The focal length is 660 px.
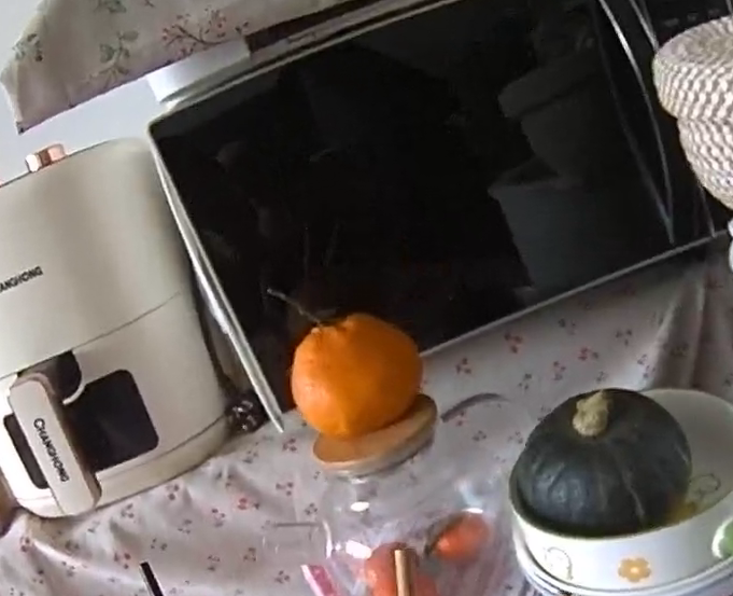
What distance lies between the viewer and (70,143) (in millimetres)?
774

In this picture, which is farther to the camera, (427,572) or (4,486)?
(4,486)

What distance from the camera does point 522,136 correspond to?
1.916ft

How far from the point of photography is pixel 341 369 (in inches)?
18.57

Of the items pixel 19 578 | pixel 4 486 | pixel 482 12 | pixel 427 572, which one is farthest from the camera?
pixel 4 486

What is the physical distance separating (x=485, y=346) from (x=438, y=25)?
26.3 centimetres

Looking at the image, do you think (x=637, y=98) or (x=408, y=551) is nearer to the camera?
(x=408, y=551)

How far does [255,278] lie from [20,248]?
0.678ft

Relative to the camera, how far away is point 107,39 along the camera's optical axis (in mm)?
482

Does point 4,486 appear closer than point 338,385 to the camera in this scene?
No

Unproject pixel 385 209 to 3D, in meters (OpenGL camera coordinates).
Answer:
(0.014, 0.066, -0.579)

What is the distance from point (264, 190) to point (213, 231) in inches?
1.82

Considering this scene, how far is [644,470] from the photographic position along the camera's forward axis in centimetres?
40.2

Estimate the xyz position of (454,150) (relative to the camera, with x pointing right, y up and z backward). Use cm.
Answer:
(6.3, 11.1, -57.9)

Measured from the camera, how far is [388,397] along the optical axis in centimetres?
47.7

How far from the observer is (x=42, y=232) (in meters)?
0.608

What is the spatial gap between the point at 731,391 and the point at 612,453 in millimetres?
324

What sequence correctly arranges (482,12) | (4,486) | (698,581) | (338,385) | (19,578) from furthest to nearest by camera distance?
(4,486), (19,578), (482,12), (338,385), (698,581)

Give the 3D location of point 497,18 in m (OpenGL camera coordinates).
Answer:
(0.092, 0.211, -0.556)

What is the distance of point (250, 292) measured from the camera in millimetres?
575

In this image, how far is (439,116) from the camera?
571 mm

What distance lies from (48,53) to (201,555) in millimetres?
434

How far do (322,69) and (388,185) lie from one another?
0.325 ft
